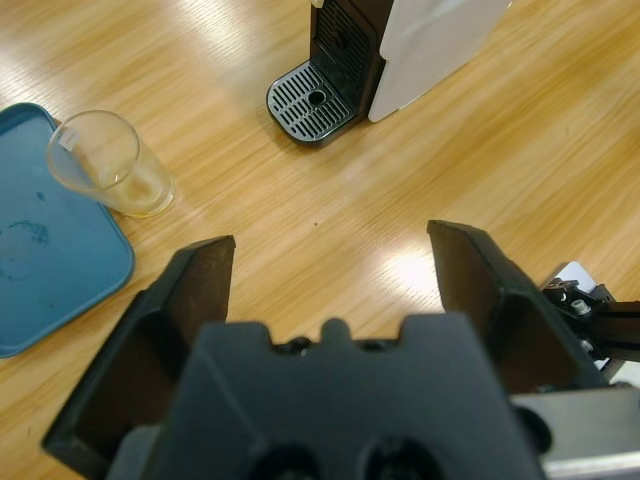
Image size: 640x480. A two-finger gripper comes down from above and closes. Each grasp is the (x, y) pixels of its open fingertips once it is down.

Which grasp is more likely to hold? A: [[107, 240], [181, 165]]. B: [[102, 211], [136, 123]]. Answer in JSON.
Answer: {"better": "B", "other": "slips"}

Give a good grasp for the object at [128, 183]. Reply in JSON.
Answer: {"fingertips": [[77, 203], [148, 130]]}

